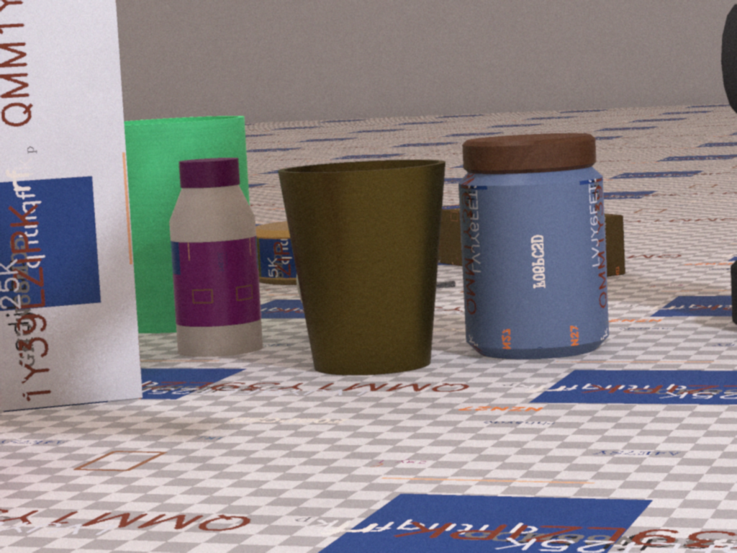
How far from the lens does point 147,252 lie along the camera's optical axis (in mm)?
1090

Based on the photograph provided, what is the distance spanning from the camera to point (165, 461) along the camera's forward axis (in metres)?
0.75

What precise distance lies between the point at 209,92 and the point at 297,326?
3140 millimetres

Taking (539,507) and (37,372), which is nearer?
(539,507)

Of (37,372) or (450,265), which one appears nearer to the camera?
(37,372)

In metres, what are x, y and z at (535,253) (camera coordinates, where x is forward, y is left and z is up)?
(0.926, -0.076, 0.011)

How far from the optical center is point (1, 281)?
0.87m

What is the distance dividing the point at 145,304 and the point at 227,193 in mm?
122

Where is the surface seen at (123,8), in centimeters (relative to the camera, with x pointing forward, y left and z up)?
(423.3, 51.4, 56.3)

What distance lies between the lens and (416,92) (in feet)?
13.26

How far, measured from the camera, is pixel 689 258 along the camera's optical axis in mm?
1313

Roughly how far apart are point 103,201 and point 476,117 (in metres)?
3.00

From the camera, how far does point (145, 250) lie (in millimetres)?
1090

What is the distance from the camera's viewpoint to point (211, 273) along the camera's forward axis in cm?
99.4

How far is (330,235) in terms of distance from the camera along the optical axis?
2.973 feet

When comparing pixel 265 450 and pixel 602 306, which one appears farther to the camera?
pixel 602 306

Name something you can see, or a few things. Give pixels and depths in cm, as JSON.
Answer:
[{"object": "cup", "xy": [366, 261], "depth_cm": 90.5}, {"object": "jar", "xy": [533, 246], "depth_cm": 92.5}]
